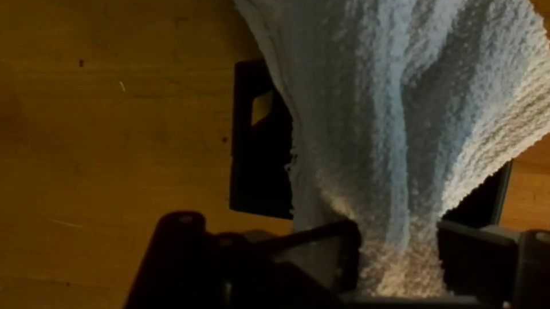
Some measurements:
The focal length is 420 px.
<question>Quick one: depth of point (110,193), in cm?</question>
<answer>40.6</answer>
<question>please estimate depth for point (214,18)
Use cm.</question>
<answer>33.7</answer>
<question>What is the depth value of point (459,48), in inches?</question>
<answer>4.9</answer>
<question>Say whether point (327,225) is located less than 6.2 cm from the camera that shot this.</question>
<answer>no</answer>
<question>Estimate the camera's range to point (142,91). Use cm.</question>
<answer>36.9</answer>
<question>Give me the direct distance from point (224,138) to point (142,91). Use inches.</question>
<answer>3.3</answer>
